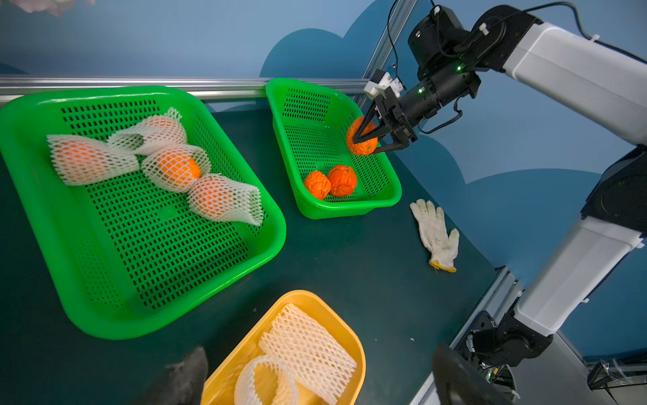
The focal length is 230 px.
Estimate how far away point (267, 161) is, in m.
0.535
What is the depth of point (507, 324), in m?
0.397
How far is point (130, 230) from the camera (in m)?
0.357
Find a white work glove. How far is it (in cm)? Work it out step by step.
Location: (436, 233)
Opposite edges: (427, 201), (453, 272)
Size in the image = sqrt((453 - 427)^2 + (272 - 201)^2) = 76 px
Actual size ≈ 19.7 cm
Depth = focal length * actual size / size in the image = 230 * 19.7 / 76 = 59.6 cm
